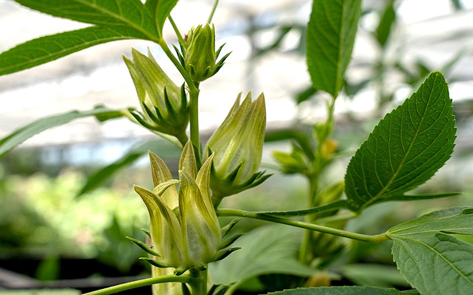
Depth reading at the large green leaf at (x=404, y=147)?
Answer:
0.229 metres
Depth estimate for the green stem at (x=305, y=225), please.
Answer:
0.238 metres
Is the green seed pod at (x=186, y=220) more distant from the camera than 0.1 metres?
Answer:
Yes
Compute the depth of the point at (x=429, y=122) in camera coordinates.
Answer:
0.219 metres
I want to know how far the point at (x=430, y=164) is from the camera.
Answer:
0.233 metres
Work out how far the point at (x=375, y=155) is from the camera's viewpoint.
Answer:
0.237 metres
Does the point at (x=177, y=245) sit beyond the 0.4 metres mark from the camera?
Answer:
No
